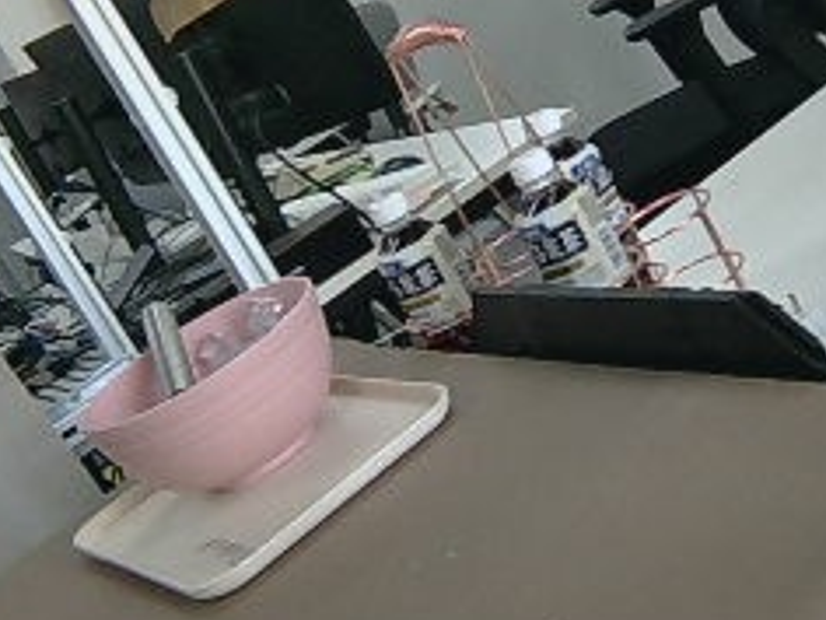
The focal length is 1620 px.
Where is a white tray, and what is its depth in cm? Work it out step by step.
Pixel: (201, 548)
Edge pixels: (123, 568), (444, 397)
Span in the image = sqrt((444 - 123)^2 + (568 - 397)^2) = 364 px
Real span ≈ 25.7 cm
Distance = focal length * real span / span in the image = 1620 * 25.7 / 364 = 114.4 cm
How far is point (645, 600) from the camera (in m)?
0.751
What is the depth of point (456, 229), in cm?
131.1
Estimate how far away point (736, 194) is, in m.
1.571
